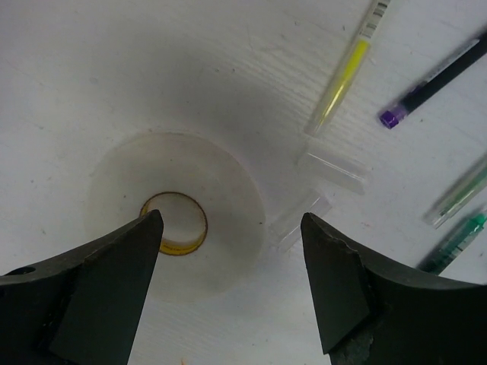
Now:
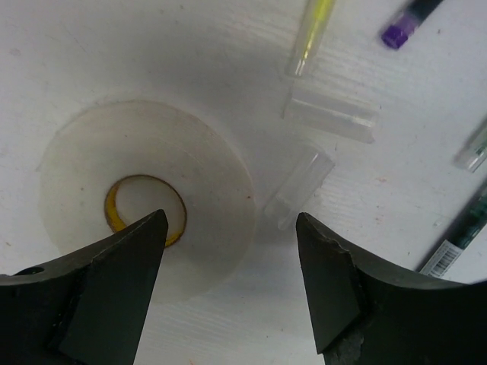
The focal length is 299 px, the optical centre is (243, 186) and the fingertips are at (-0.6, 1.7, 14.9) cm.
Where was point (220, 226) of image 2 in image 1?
[233, 243]
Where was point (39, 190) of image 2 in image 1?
[86, 192]
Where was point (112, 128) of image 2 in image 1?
[160, 152]
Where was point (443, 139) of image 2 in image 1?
[417, 199]
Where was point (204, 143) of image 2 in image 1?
[232, 175]
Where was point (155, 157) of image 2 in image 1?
[191, 180]
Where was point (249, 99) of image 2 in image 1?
[273, 146]
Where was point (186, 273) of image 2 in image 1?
[195, 279]
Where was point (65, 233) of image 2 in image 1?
[100, 230]
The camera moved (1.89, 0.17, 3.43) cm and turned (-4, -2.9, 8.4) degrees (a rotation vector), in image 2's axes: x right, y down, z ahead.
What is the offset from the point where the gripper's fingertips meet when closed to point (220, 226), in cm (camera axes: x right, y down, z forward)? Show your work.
Same point in image 1: (233, 243)
Lens distortion: small
With the camera's turn undone = (233, 243) rotated by (4, 2.9, -8.4) degrees = (255, 221)
Parallax in x = 255 - 220 = 35 px
Pixels from centre = 255 - 243 = 12 px
Depth = (focal length * move right - pixels from centre * move ahead) / parallax = (299 * 1.89 - 12 * 3.43) / 35 = (565.11 - 41.16) / 35 = 523.95 / 35 = 15.0 cm
Right of the camera = (x - centre x) * depth / focal length = (220 - 243) * 15.0 / 299 = -1.2 cm
Down from the camera = (y - centre y) * depth / focal length = (226 - 186) * 15.0 / 299 = 2.0 cm
From the fingertips = (right, down, depth) - fingertips = (-1.2, 2.0, 15.0) - (-0.6, 1.7, 14.9) = (-0.6, 0.3, 0.1) cm
Would closing now pinch that exact spot? yes
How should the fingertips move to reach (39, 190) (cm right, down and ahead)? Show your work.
Same point in image 1: (86, 192)
Lens distortion: small
With the camera's turn undone = (86, 192) rotated by (4, 2.9, -8.4) degrees = (106, 192)
Parallax in x = 106 - 39 = 67 px
Pixels from centre = 106 - 243 = -137 px
Depth = (focal length * move right - pixels from centre * move ahead) / parallax = (299 * 1.89 - (-137) * 3.43) / 67 = (565.11 - (-469.91)) / 67 = 1035.02 / 67 = 15.4 cm
Right of the camera = (x - centre x) * depth / focal length = (39 - 243) * 15.4 / 299 = -10.5 cm
Down from the camera = (y - centre y) * depth / focal length = (190 - 186) * 15.4 / 299 = 0.2 cm
From the fingertips = (right, down, depth) - fingertips = (-10.5, 0.2, 15.4) - (-0.6, 1.7, 14.9) = (-9.9, -1.5, 0.5) cm
Would closing now pinch that exact spot? no
